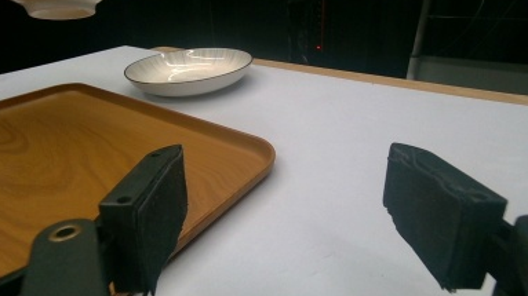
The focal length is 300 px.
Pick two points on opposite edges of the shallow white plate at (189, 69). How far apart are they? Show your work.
Physical size ≈ 17.0 cm
Edges: (124, 72), (246, 72)
Size in pixels = 246 - 124 = 122 px
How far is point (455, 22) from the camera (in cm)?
147.3
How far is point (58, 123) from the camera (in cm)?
34.0
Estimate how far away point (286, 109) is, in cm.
34.9
